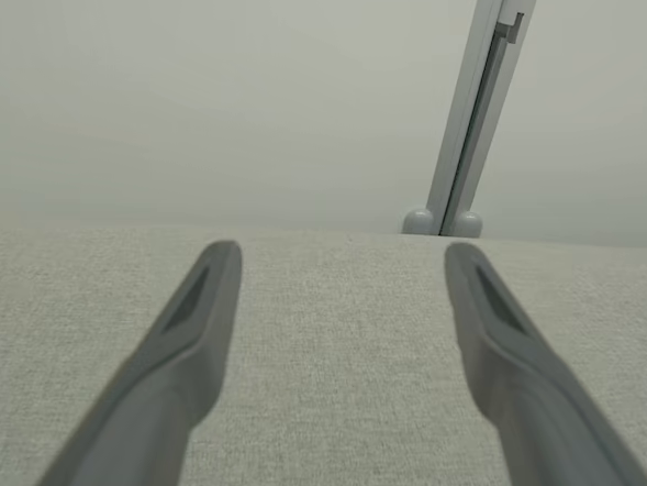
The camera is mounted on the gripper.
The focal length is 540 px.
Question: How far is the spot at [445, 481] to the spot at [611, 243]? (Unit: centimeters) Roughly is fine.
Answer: My estimate is 66 centimeters.

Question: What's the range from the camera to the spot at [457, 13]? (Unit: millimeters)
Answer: About 580 millimeters from the camera.

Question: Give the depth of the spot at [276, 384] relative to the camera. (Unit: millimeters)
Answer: The camera is 257 millimeters from the spot at [276, 384].

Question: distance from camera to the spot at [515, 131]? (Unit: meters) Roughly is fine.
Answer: It's about 0.66 meters away.

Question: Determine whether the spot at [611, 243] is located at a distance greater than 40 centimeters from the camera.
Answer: Yep.

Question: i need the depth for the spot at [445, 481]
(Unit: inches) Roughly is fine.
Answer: Looks like 9 inches.

